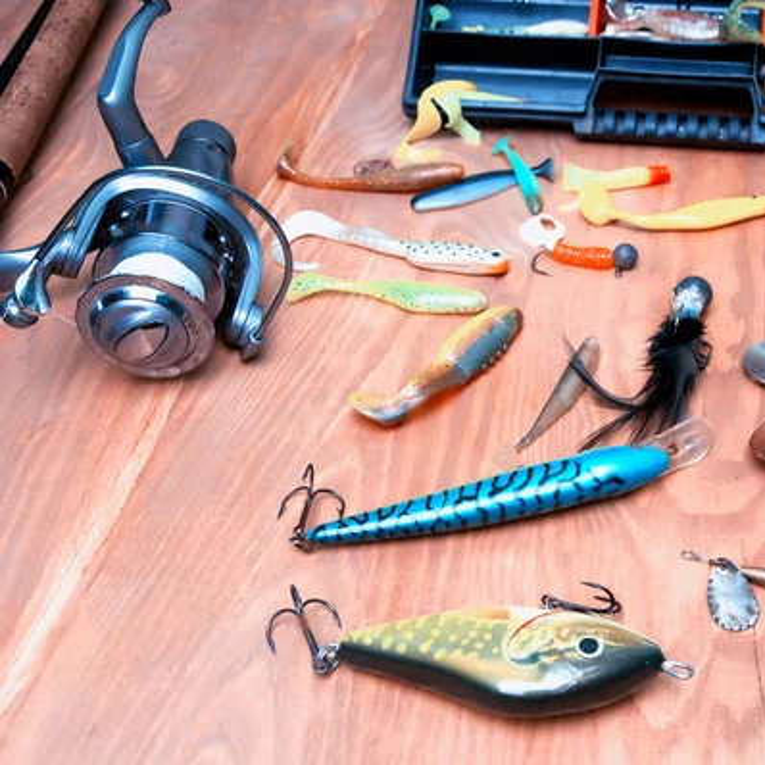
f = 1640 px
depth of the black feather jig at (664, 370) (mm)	625
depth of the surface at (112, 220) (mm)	612
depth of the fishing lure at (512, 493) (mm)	570
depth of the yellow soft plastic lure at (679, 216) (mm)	696
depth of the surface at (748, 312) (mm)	659
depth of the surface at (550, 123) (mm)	753
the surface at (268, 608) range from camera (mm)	556
